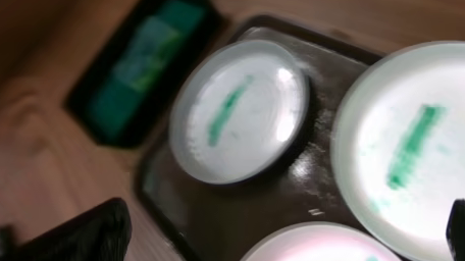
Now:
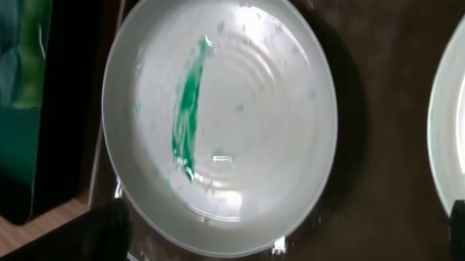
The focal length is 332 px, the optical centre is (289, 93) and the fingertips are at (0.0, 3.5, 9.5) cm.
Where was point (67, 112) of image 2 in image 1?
[160, 94]
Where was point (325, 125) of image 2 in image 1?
[293, 127]
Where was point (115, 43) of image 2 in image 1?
[206, 65]
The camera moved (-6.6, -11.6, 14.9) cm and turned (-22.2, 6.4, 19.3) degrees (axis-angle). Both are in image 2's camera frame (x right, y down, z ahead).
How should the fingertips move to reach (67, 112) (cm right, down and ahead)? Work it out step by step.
In image 1: (160, 94)
Lens distortion: small
Without the rotation = (160, 94) rotated by (22.2, -6.4, -19.3) degrees = (93, 14)
Shift in y = 14 - 112 = -98 px
Pixels from centre = 14 - 93 = -79 px
Depth = (focal length * move down - pixels from centre * move ahead) / shift = (332 * (-11.6) - (-79) * 14.9) / (-98) = (-3851.2 - (-1177.1)) / (-98) = -2674.1 / (-98) = 27.3 cm
Right of the camera ~ -18.5 cm
Down from the camera ~ 1.6 cm
Offset = (right, down, depth) - fingertips = (-18.5, 1.6, 27.3) - (0.0, 3.5, 9.5) = (-18.5, -1.9, 17.8) cm
If I closed now, would that point be between the fingertips? no
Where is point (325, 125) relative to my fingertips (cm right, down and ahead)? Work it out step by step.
In image 1: (293, 127)
Lens distortion: small
Without the rotation = (293, 127) rotated by (22.2, -6.4, -19.3) degrees = (245, 1)
Shift in y = 1 - 125 = -124 px
Pixels from centre = 1 - 93 = -92 px
Depth = (focal length * move down - pixels from centre * move ahead) / shift = (332 * (-11.6) - (-92) * 14.9) / (-124) = (-3851.2 - (-1370.8)) / (-124) = -2480.4 / (-124) = 20.0 cm
Right of the camera = (x - centre x) * depth / focal length = (325 - 289) * 20.0 / 332 = 2.2 cm
Down from the camera = (y - centre y) * depth / focal length = (125 - 93) * 20.0 / 332 = 1.9 cm
Offset = (right, down, depth) - fingertips = (2.2, 1.9, 20.0) - (0.0, 3.5, 9.5) = (2.2, -1.6, 10.5) cm
If I closed now, would that point be between the fingertips? no
